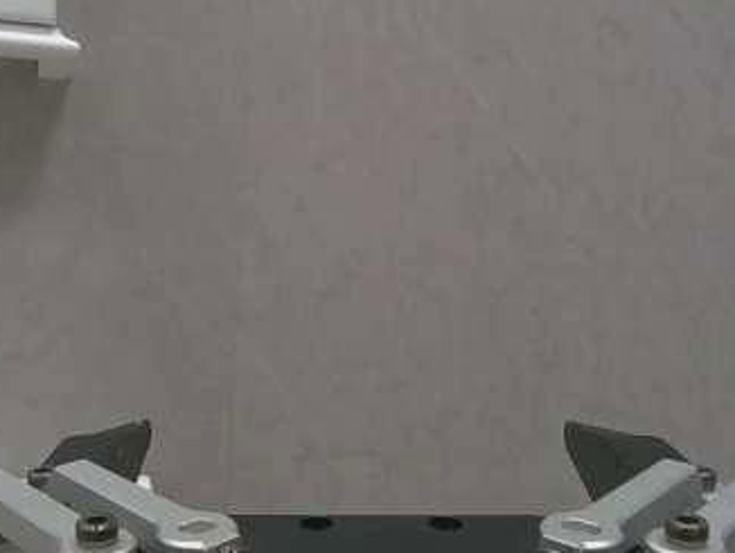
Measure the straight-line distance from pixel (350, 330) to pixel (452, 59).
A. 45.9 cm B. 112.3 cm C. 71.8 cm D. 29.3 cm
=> D.
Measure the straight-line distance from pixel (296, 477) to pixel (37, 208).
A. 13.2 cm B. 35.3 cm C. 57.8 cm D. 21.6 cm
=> B.
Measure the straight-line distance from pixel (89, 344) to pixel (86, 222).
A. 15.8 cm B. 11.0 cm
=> B.
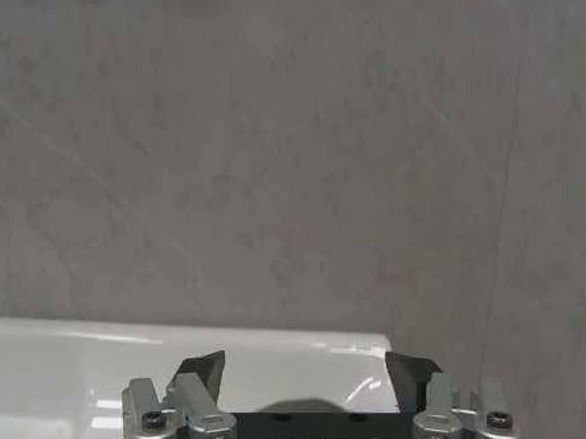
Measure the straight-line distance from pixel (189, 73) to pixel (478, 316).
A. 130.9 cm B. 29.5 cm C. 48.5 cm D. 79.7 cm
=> B.
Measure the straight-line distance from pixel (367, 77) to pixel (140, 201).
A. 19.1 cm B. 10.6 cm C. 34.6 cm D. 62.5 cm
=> A.
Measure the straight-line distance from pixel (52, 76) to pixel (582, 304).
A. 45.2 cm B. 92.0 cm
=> A.
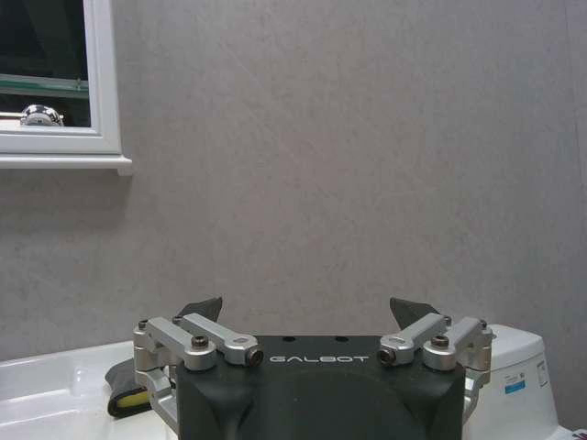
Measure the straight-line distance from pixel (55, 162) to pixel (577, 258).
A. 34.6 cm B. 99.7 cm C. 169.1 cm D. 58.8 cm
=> C.
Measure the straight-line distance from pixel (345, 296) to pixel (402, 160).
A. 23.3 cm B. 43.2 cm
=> B.
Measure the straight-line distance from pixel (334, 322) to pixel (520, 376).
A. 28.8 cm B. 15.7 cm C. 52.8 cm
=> C.
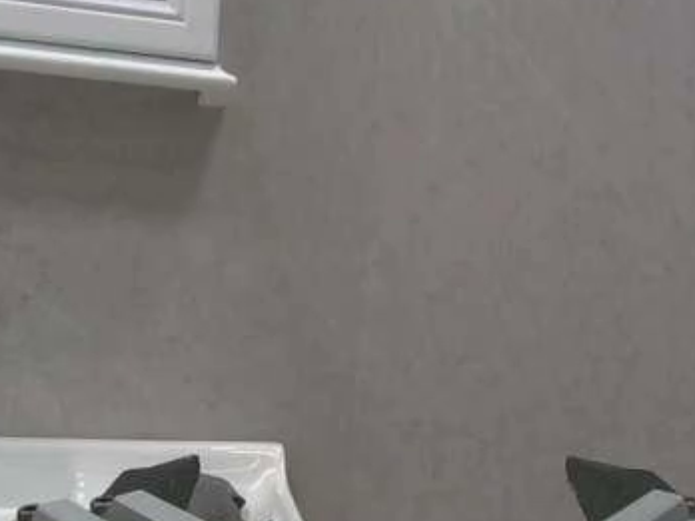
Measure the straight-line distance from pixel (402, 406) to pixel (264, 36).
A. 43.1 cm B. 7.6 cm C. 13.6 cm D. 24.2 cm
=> A.
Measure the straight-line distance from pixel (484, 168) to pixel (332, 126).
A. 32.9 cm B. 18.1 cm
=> B.
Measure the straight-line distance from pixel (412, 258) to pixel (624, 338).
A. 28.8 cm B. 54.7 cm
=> A.
